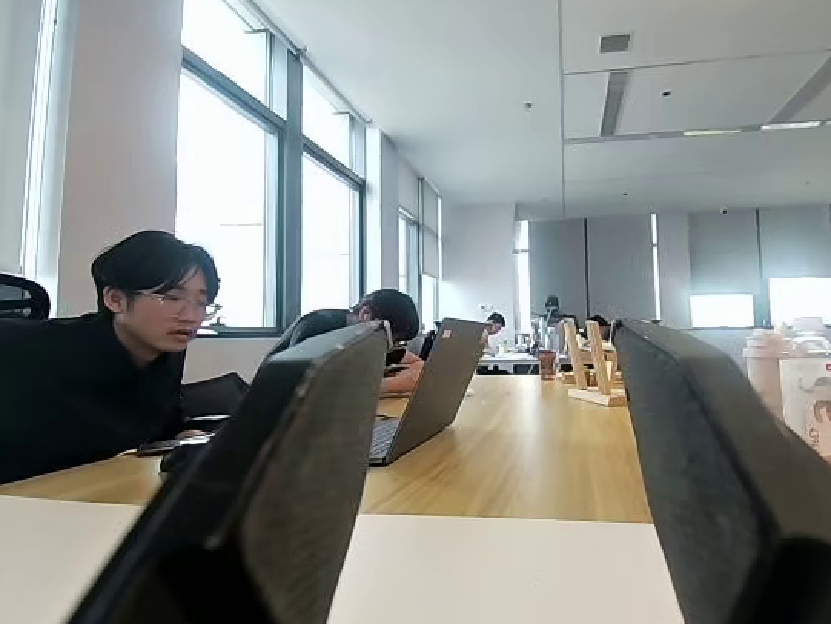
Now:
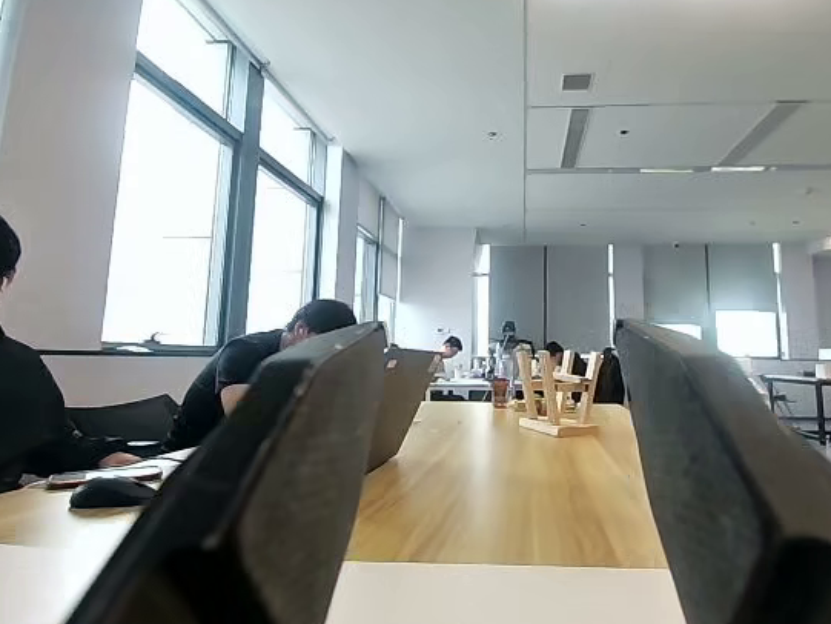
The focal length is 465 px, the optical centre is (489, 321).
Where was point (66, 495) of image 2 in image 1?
[156, 461]
